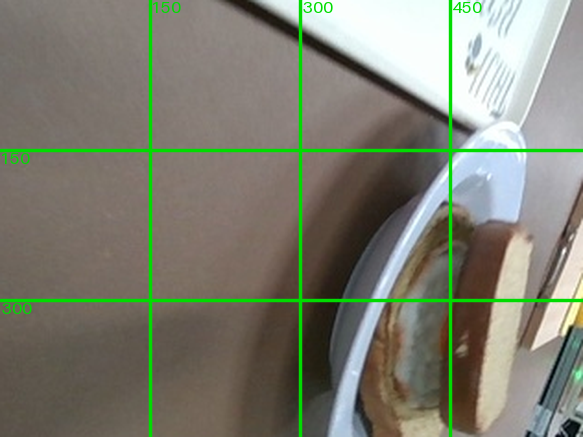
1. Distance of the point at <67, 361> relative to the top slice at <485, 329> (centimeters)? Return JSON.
{"value_cm": 18.5}
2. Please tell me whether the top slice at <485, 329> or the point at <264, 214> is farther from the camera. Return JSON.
{"value": "top slice at <485, 329>"}
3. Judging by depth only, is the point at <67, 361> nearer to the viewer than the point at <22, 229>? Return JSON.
{"value": false}
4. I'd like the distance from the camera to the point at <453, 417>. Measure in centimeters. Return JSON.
{"value_cm": 32.4}
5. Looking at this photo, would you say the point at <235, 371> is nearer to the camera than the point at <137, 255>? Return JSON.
{"value": false}
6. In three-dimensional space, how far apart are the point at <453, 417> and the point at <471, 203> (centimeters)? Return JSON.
{"value_cm": 12.8}
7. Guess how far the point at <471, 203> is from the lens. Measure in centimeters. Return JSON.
{"value_cm": 39.8}
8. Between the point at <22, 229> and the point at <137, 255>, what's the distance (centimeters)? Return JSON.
{"value_cm": 4.1}
